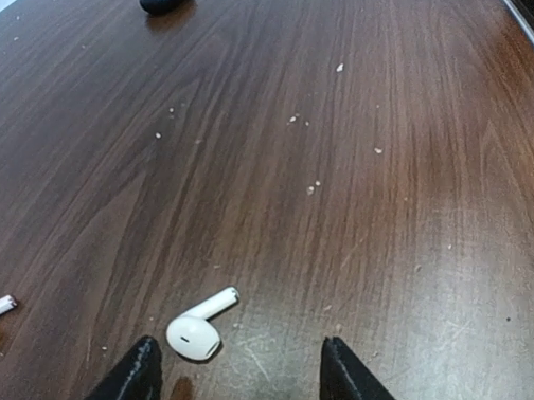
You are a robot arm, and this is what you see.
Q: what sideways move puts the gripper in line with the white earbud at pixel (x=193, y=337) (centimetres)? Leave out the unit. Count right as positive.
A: -1.6
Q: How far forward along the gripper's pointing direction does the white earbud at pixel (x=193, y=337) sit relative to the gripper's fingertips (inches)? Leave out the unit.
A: 0.6
